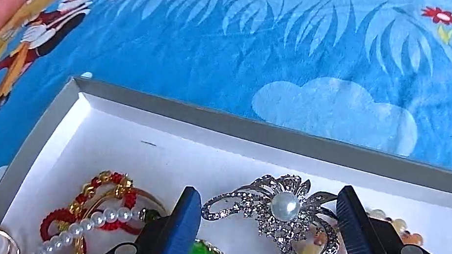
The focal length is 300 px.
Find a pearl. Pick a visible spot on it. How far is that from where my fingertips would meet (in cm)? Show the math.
Where the fingertips would meet: at (271, 203), depth ≈ 12.9 cm
Pearl: at (281, 213), depth ≈ 11.6 cm
Forward = object depth − fingertip depth = 11.6 − 12.9 = -1.3 cm
Right of the fingertips ≈ 0.4 cm
Down from the fingertips ≈ 0.1 cm
Distance = √(forward² + right² + down²) = √((-1.3)² + 0.4² + 0.1²) = 1.4 cm
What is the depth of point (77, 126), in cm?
17.7
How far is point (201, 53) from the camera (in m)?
0.220
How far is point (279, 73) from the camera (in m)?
0.203
